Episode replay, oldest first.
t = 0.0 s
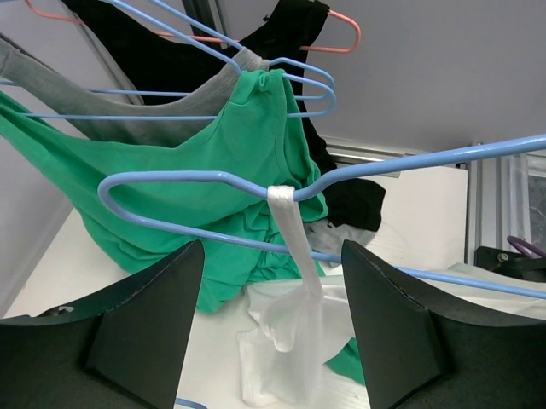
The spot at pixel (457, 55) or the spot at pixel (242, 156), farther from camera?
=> It would be the spot at pixel (457, 55).
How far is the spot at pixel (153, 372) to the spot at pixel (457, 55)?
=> Roughly 530mm in a straight line.
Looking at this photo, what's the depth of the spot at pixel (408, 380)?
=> Around 78mm.
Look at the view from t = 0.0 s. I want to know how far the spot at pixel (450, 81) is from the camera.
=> The depth is 492mm.
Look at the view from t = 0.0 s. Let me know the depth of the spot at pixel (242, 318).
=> Close to 511mm.
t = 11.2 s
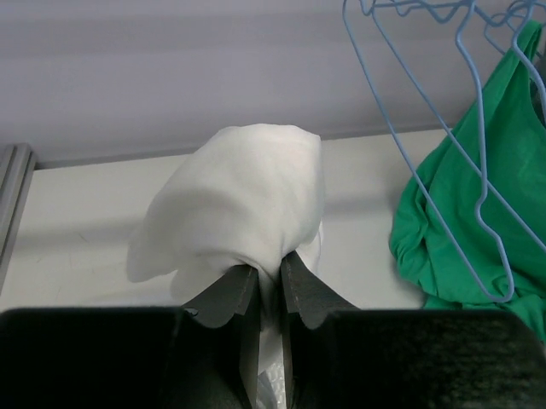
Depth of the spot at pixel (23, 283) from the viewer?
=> 547mm, roughly.
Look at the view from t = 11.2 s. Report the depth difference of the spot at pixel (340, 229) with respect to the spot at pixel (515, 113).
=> That's about 183mm.
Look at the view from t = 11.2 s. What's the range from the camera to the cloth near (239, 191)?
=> 126mm.
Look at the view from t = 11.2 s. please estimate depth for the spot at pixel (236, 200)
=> I'd say 125mm.
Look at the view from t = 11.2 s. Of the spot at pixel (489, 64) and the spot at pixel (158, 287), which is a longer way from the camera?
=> The spot at pixel (489, 64) is further away.
